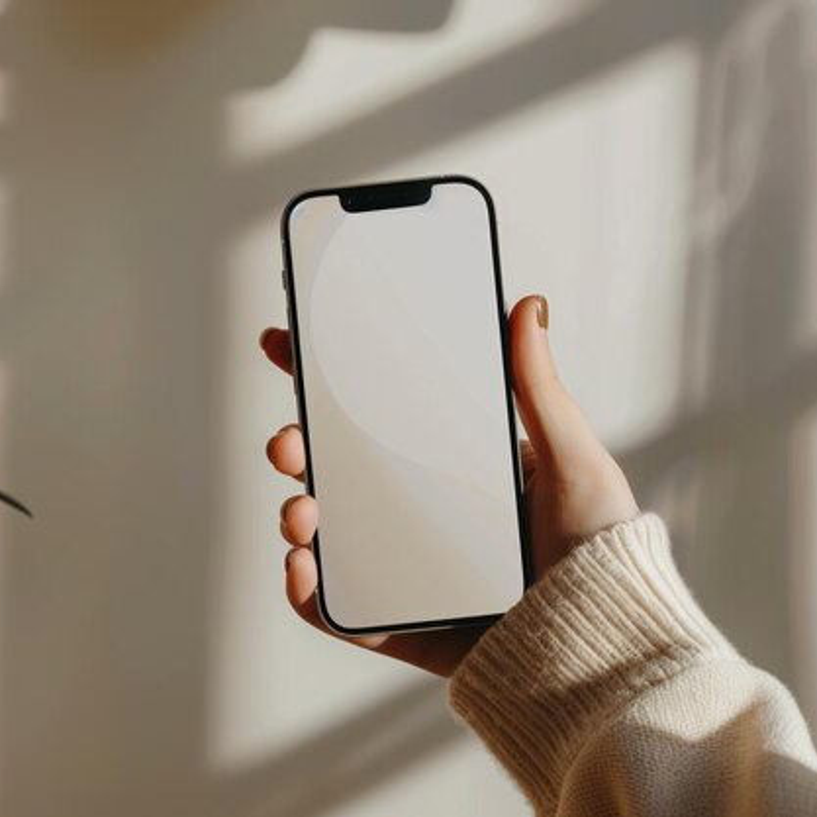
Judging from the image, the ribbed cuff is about 85 millimetres long.
